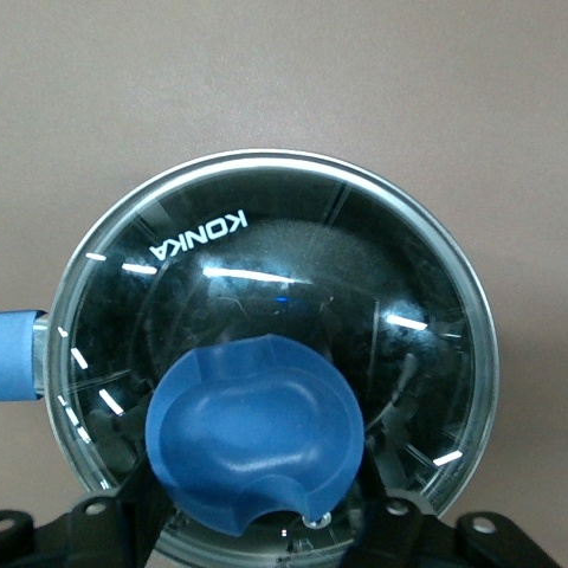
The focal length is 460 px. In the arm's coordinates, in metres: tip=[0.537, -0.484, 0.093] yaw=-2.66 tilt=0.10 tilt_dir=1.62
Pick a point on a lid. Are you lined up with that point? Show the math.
Lid: at (275, 343)
Where the gripper would land: (261, 462)
Offset right in the picture ≈ 0.008 m
Offset up in the picture ≈ 0.051 m
Picture right, in the arm's axes = (cos(yaw), sin(yaw)) = (cos(-2.66), sin(-2.66)) = (-0.886, -0.463)
Picture up, in the arm's axes = (-sin(yaw), cos(yaw)) = (0.463, -0.886)
Move = offset right * picture right + offset up * picture up = 0.008 * (-0.886, -0.463) + 0.051 * (0.463, -0.886) = (0.017, -0.049) m
New position = tip + move = (0.537, -0.484) + (0.017, -0.049) = (0.554, -0.533) m
Distance to move = sqrt(0.017^2 + (-0.049)^2) = 0.052 m
Lined up (within 0.02 m)? 0.052 >= 0.02, so no
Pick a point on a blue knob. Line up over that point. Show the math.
Blue knob: at (253, 432)
Where the gripper would land: (261, 462)
Offset right in the picture ≈ 0.003 m
Offset up in the picture ≈ 0.031 m
Picture right, in the arm's axes = (cos(yaw), sin(yaw)) = (cos(-2.66), sin(-2.66)) = (-0.886, -0.463)
Picture up, in the arm's axes = (-sin(yaw), cos(yaw)) = (0.463, -0.886)
Move = offset right * picture right + offset up * picture up = 0.003 * (-0.886, -0.463) + 0.031 * (0.463, -0.886) = (0.012, -0.029) m
New position = tip + move = (0.537, -0.484) + (0.012, -0.029) = (0.549, -0.513) m
Distance to move = sqrt(0.012^2 + (-0.029)^2) = 0.031 m
Lined up before the move (within 0.02 m)? 0.031 >= 0.02, so no
